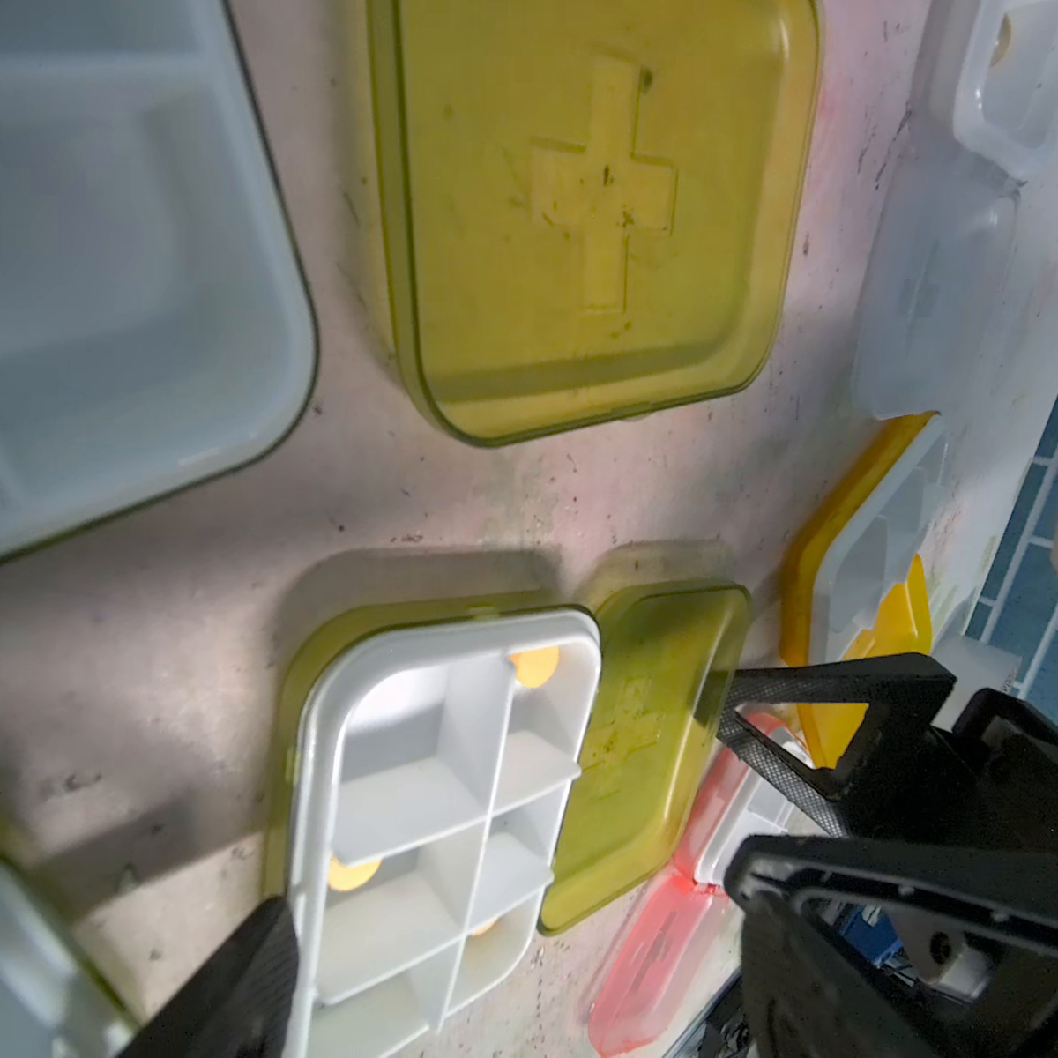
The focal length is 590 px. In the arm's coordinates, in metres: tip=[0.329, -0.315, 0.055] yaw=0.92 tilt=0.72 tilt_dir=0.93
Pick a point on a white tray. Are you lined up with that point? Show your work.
White tray: pixel (442, 805)
Spot straight below the gripper: (441, 815)
Error right in the image ≈ 0.001 m
Error up in the image ≈ 0.000 m
Image right, in the arm's axes = (cos(yaw), sin(yaw)) = (cos(0.92), sin(0.92)) = (0.606, 0.796)
Image up, in the arm's axes = (-sin(yaw), cos(yaw)) = (-0.796, 0.606)
Move = error right · image right + error up · image up = 0.001 · (0.606, 0.796) + 0.000 · (-0.796, 0.606) = (0.001, 0.001) m
New position = tip + move = (0.329, -0.315) + (0.001, 0.001) = (0.330, -0.314) m
Distance to move = √(0.001² + 0.001²) = 0.001 m
Lined up (within 0.02 m)? 0.001 < 0.02, so yes
